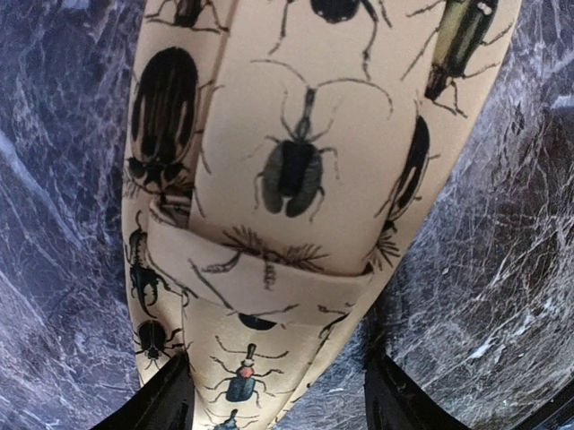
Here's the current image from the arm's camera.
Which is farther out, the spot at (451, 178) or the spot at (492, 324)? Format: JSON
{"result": "spot at (492, 324)"}
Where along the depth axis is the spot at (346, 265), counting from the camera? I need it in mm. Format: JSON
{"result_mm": 58}
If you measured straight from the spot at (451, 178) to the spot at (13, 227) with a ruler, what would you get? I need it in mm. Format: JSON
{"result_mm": 126}
